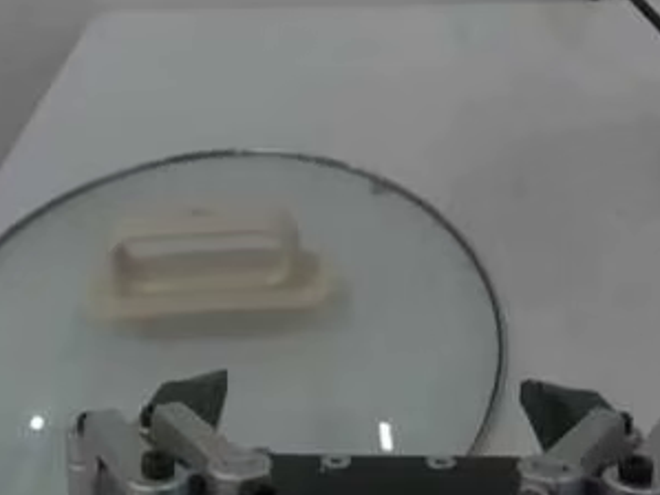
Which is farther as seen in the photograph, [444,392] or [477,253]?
[477,253]

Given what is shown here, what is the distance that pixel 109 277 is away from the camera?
32.9 centimetres

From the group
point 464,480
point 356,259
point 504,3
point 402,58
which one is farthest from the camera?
point 504,3

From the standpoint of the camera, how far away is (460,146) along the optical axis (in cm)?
47.0

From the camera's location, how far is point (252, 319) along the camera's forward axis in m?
0.36

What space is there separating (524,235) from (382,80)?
0.18 m

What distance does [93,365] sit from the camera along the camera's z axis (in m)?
0.34

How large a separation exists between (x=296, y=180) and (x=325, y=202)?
0.03 meters

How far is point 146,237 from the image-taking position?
325 mm

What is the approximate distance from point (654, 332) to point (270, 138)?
0.26 m

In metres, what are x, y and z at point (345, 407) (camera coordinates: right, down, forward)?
(0.007, 0.069, 0.321)

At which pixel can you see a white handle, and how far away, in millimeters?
(206, 270), 334 millimeters

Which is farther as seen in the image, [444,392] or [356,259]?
[356,259]

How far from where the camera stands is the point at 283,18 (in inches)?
23.95

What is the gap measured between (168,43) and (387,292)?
324 mm

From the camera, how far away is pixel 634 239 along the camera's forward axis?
0.40 meters

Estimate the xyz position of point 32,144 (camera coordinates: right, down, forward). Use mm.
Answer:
(-197, -68, 478)

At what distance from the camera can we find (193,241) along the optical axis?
12.85 inches
